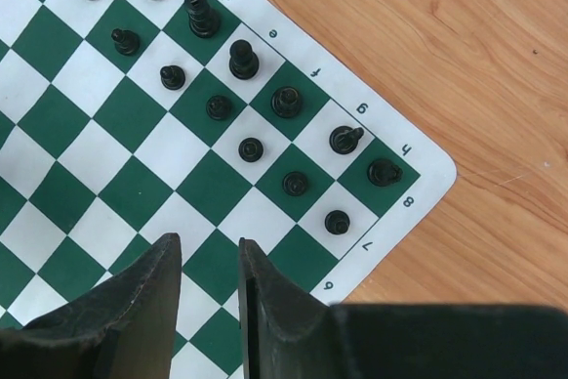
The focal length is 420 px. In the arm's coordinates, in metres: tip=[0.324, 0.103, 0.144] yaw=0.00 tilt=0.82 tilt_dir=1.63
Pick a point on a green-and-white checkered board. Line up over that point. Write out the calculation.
Green-and-white checkered board: at (74, 161)
Going straight down, the gripper lands at: (231, 209)
Error right in the picture ≈ -0.107 m
Error up in the picture ≈ 0.033 m
Picture right, in the arm's axes = (cos(yaw), sin(yaw)) = (cos(0.00), sin(0.00)) = (1.000, 0.000)
Picture up, in the arm's axes = (-sin(yaw), cos(yaw)) = (0.000, 1.000)
Move = error right * picture right + error up * picture up = -0.107 * (1.000, 0.000) + 0.033 * (0.000, 1.000) = (-0.107, 0.033) m
New position = tip + move = (0.324, 0.103) + (-0.107, 0.033) = (0.217, 0.136) m
Length of the move = sqrt((-0.107)^2 + 0.033^2) = 0.112 m
Lined up before the move (within 0.02 m)? 0.112 >= 0.02, so no
